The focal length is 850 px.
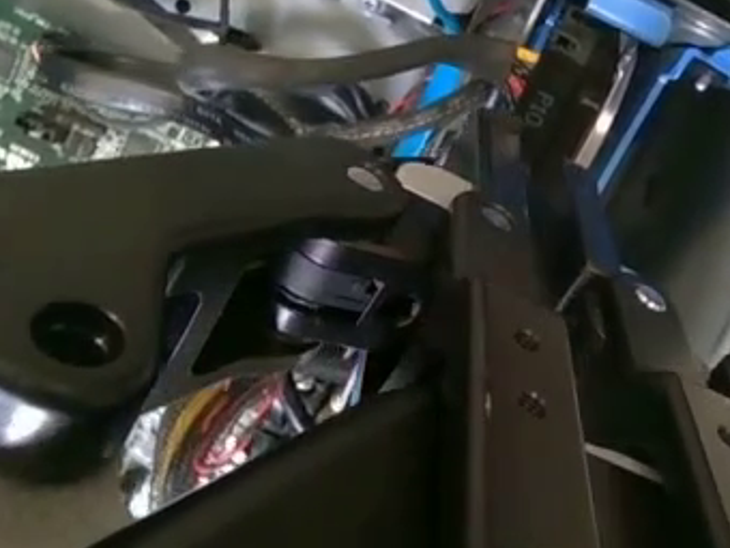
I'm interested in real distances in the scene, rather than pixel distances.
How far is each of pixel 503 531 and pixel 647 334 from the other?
5.2 cm

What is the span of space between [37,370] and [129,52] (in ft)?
0.913

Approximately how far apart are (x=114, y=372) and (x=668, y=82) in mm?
161

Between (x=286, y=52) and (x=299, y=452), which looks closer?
(x=299, y=452)

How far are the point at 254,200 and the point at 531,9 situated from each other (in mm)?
88

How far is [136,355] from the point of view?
0.074 metres

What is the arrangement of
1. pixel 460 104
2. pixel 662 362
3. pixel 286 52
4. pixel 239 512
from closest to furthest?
pixel 239 512
pixel 662 362
pixel 460 104
pixel 286 52

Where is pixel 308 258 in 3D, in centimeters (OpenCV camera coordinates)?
(-0.7, -0.2, 10.6)

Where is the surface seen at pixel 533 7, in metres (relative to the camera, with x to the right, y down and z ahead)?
(0.033, -0.052, 0.161)

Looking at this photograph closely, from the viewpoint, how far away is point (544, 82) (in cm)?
16.0

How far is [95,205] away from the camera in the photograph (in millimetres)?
88

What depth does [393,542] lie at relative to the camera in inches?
2.88

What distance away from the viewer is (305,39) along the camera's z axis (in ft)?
1.028

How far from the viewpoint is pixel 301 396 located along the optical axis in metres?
0.263

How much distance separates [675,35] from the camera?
178 millimetres

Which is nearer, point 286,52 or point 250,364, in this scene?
point 250,364

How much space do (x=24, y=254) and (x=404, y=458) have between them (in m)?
0.038

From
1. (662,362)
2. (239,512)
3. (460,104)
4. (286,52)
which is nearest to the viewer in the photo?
(239,512)

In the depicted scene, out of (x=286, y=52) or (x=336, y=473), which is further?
(x=286, y=52)

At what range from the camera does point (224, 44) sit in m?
0.306

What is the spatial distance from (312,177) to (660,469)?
0.178 ft

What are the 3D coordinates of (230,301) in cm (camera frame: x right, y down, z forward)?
(-1.6, 0.3, 10.6)

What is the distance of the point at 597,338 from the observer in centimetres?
11.4
